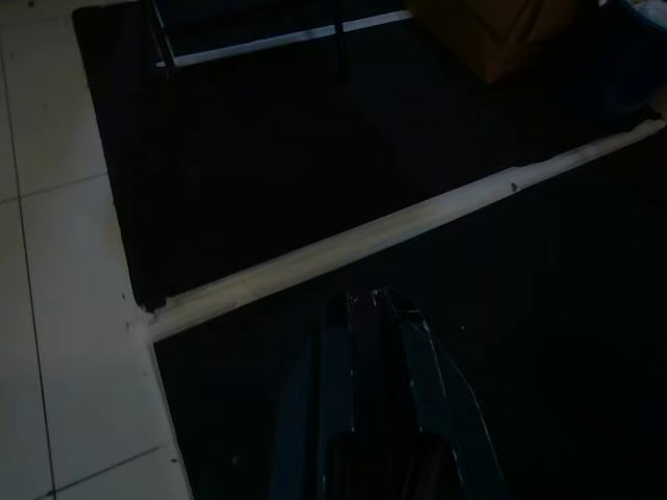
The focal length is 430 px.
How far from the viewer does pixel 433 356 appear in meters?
0.079

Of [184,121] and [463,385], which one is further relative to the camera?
[184,121]

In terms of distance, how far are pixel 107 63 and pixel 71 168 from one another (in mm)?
309

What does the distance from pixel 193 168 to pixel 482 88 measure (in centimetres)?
69.7

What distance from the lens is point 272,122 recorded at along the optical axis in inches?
36.86

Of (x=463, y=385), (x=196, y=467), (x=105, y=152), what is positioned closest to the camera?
(x=463, y=385)

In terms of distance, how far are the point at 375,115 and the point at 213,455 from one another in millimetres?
746

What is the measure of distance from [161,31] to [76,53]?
25.8 cm

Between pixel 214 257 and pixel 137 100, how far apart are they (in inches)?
17.93

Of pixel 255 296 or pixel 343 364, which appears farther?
pixel 255 296

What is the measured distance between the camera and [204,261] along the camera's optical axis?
0.775 m

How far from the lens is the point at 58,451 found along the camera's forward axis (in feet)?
2.094

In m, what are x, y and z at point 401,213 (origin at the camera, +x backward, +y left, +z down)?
(-0.846, -0.127, -0.073)

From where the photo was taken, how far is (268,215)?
0.826m

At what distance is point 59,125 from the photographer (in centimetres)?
92.2

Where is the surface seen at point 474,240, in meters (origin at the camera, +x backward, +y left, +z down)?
(-0.828, -0.266, -0.018)

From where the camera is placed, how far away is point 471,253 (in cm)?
81.3

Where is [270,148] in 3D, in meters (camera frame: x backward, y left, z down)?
(-0.902, 0.143, -0.215)

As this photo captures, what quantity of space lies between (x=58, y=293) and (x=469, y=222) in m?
0.777

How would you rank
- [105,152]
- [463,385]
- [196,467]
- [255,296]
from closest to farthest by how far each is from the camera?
[463,385], [196,467], [255,296], [105,152]

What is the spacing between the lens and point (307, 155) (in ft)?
2.944

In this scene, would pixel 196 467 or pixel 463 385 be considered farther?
pixel 196 467

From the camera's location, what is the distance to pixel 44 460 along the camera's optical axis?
63.3 cm
